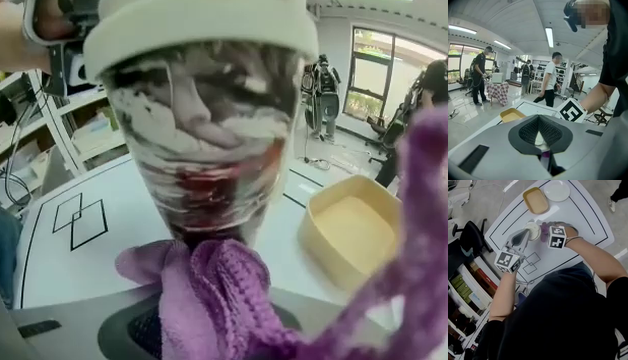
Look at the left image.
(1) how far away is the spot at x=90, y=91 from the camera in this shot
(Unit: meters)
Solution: 1.005 meters.
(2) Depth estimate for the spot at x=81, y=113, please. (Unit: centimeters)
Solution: 125.7 centimeters.
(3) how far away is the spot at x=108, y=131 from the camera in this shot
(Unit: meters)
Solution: 1.163 meters.
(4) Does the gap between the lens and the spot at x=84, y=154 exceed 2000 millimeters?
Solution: No.
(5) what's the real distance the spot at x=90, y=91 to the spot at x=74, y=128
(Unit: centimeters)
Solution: 56.8 centimeters.
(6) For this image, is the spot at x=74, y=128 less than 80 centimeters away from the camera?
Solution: No.
